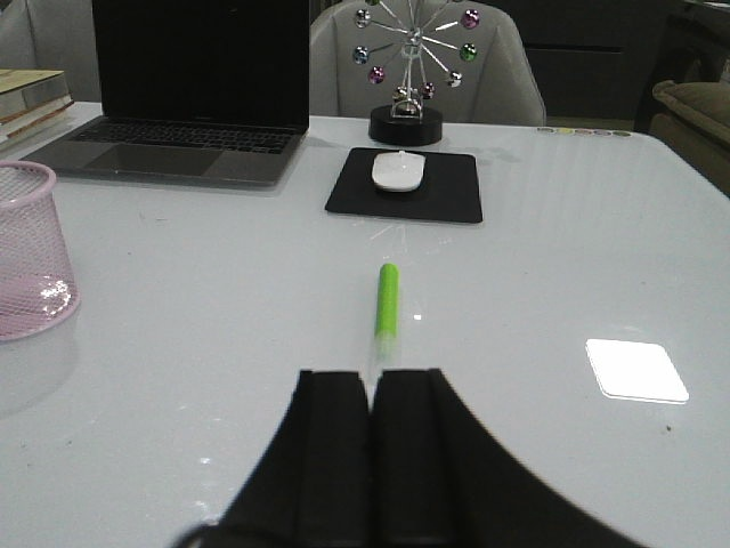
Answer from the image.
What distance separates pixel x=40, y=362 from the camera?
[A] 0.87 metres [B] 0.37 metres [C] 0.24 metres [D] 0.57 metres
[B]
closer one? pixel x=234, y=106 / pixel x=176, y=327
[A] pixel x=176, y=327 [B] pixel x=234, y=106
[A]
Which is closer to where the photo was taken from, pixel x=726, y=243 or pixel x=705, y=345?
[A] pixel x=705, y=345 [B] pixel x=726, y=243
[A]
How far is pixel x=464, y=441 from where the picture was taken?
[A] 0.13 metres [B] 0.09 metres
[B]
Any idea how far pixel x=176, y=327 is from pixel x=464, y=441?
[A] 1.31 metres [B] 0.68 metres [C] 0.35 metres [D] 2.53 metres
[C]
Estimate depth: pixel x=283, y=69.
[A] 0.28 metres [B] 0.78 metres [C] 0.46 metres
[B]
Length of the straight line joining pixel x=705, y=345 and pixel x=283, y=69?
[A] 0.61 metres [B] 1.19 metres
[A]
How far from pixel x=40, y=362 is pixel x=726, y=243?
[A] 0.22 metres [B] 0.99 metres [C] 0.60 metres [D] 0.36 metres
[C]
